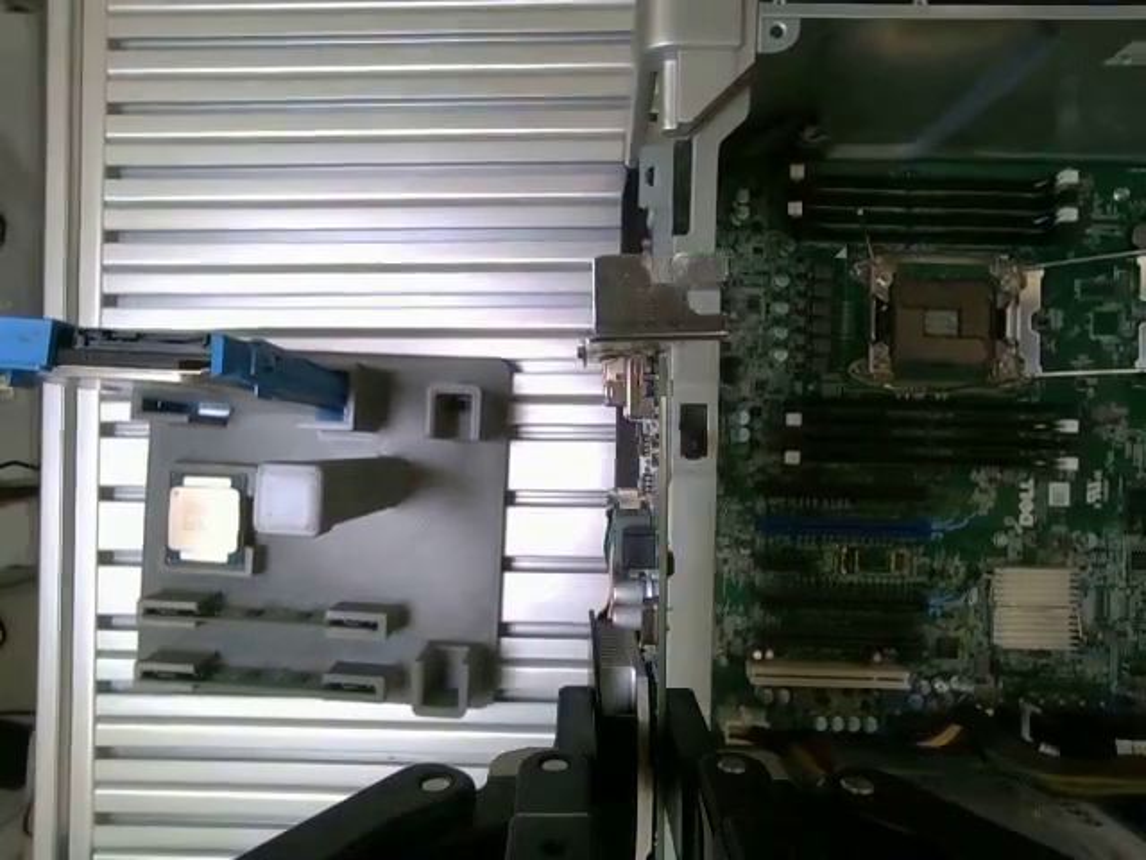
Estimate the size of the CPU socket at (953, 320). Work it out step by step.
Real size ≈ 7.5 cm
Edges: (871, 320), (1007, 320)
Apparent size = 1007 - 871 = 136 px
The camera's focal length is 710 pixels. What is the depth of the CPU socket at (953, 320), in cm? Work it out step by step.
Distance = focal length * real size / apparent size = 710 * 7.5 / 136 = 39.2 cm
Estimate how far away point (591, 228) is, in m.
0.418
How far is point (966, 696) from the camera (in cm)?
38.8
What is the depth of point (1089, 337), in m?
0.389
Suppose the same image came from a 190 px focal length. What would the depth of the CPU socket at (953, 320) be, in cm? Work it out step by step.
Distance = focal length * real size / apparent size = 190 * 7.5 / 136 = 10.5 cm
